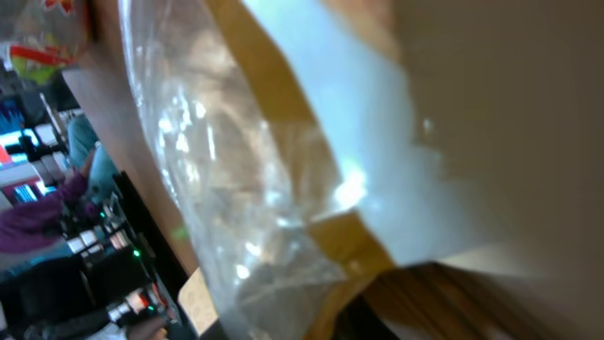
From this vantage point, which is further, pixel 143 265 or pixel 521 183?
pixel 143 265

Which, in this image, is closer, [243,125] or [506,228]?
[506,228]

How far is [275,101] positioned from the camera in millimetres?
91

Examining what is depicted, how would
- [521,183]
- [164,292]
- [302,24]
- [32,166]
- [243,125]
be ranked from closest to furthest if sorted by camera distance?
[521,183] < [302,24] < [243,125] < [164,292] < [32,166]

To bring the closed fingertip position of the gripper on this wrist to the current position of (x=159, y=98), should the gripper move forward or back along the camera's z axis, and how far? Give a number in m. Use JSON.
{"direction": "forward", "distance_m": 0.047}

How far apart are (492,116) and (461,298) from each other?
4.9cm

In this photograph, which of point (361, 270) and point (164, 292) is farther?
point (164, 292)

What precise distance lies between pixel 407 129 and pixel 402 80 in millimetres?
10

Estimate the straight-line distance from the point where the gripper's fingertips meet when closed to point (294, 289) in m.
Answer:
0.015

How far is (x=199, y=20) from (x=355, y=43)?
7.5 cm

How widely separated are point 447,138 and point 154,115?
13.5 cm

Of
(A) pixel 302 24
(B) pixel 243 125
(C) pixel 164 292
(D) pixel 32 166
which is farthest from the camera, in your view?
(D) pixel 32 166

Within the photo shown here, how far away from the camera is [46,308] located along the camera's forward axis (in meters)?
0.331

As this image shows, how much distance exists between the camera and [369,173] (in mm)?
74

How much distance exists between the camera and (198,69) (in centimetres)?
11.7

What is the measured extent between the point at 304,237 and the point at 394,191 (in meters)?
0.030

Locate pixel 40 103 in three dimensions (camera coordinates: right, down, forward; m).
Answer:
(-1.870, -0.472, 2.186)

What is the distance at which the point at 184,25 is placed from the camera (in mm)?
122

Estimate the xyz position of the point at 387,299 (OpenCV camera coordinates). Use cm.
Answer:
(2.9, 4.3, 10.1)

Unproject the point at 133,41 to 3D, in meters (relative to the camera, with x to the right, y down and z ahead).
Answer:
(-0.086, -0.067, 0.158)

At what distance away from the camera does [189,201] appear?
0.422 ft

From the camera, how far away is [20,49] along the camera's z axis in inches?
8.36

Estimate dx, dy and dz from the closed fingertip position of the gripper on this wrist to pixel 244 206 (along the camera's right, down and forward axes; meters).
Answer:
(-0.018, -0.022, 0.008)

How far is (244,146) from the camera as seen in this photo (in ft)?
0.336

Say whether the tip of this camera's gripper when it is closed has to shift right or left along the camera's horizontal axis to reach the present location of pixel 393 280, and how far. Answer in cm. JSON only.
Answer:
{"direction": "right", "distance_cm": 2.9}

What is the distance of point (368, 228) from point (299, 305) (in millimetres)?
26

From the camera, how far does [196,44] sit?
0.383 feet
